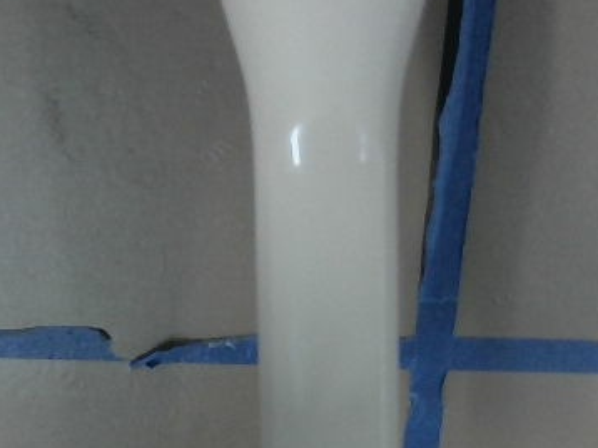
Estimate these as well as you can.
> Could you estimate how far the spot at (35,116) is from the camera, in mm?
180mm, roughly.
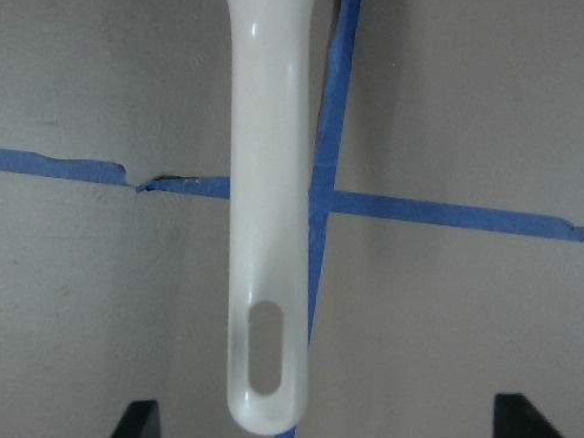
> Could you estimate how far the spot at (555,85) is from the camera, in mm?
217mm, roughly.
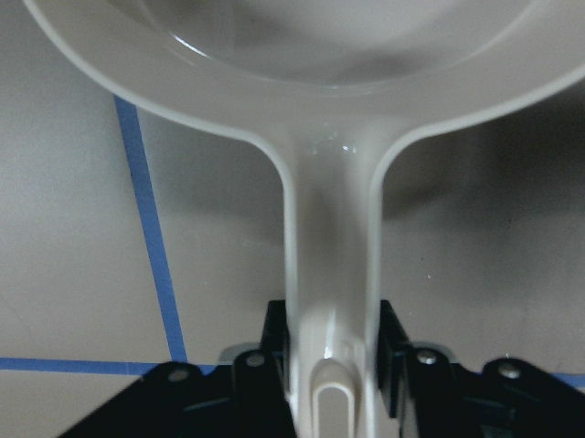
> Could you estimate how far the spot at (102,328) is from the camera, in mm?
246mm, roughly.
